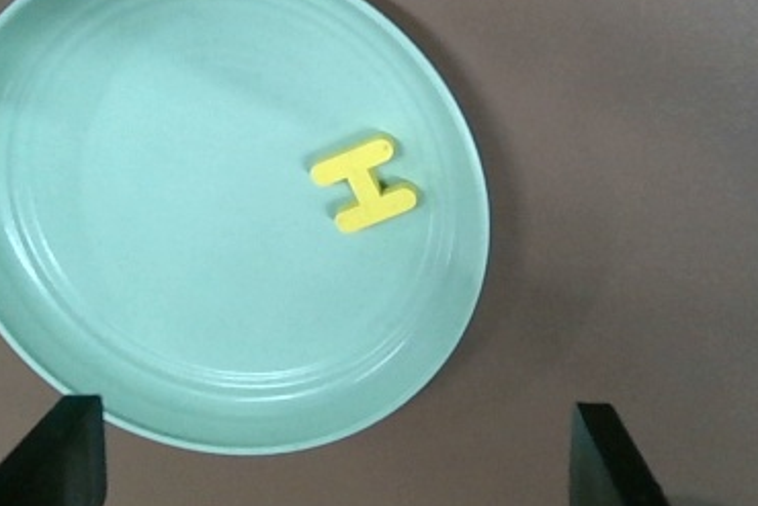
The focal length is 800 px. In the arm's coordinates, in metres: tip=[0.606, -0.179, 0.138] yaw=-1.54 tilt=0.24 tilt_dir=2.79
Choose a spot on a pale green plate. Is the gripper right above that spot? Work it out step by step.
Pale green plate: at (138, 173)
Where the gripper would land: (393, 203)
Offset right in the picture ≈ -0.099 m
Offset up in the picture ≈ 0.007 m
Picture right, in the arm's axes = (cos(yaw), sin(yaw)) = (cos(-1.54), sin(-1.54)) = (0.031, -1.000)
Picture up, in the arm's axes = (-sin(yaw), cos(yaw)) = (1.000, 0.031)
Move = offset right * picture right + offset up * picture up = -0.099 * (0.031, -1.000) + 0.007 * (1.000, 0.031) = (0.004, 0.099) m
Target = tip + move = (0.606, -0.179) + (0.004, 0.099) = (0.610, -0.080) m
Distance to move = sqrt(0.004^2 + 0.099^2) = 0.099 m
Lined up (within 0.02 m)? 0.099 >= 0.02, so no
